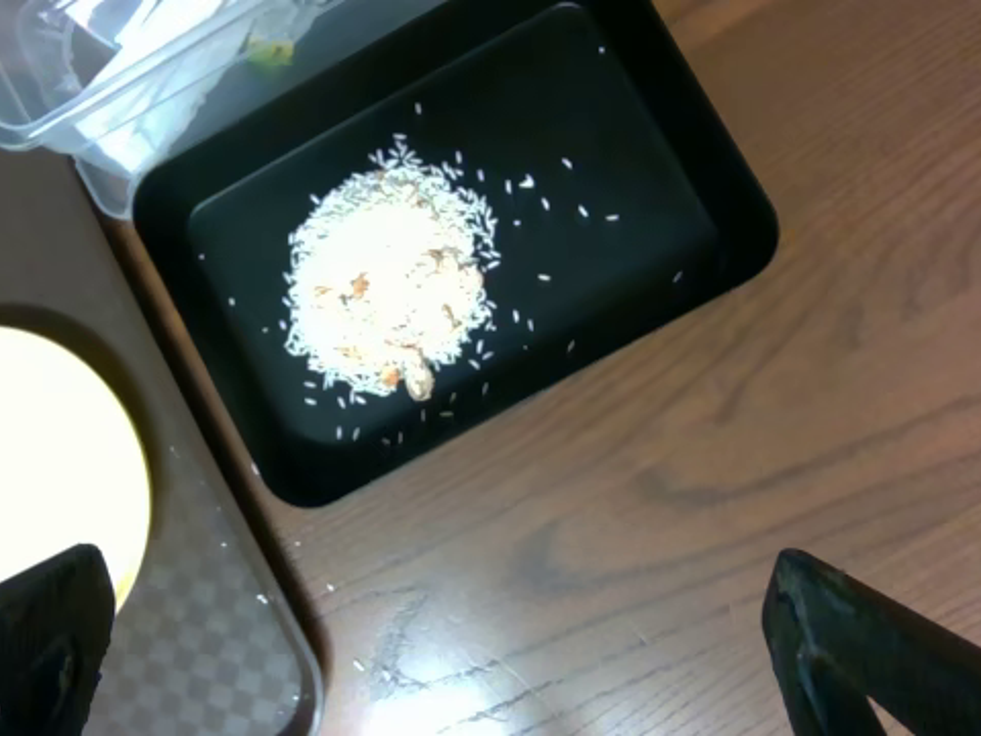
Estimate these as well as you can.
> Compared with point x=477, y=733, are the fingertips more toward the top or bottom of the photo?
top
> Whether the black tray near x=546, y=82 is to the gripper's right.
yes
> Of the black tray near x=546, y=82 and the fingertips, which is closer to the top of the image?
the black tray near x=546, y=82
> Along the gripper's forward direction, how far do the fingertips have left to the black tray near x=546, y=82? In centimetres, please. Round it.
31
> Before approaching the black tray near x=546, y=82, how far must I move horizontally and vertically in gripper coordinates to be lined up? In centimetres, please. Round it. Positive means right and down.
[6, -6]
